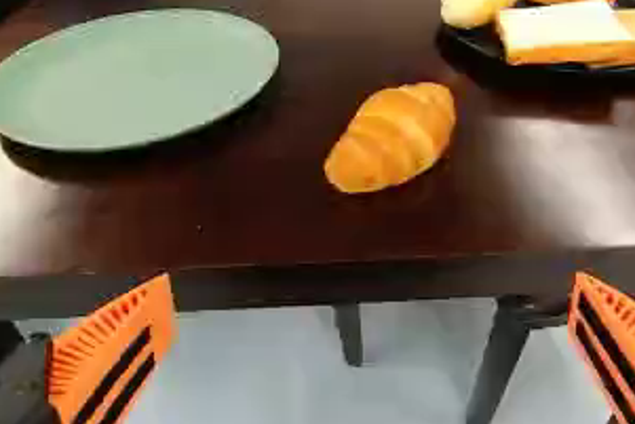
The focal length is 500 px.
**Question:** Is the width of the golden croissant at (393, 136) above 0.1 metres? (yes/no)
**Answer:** no

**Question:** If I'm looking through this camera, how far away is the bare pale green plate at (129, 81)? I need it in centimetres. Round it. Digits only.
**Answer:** 46

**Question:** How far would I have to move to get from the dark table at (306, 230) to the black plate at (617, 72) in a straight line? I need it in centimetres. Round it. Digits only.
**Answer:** 32

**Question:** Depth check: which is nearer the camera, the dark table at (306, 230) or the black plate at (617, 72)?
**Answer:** dark table

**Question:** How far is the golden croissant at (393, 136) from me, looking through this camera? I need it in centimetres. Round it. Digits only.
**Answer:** 34

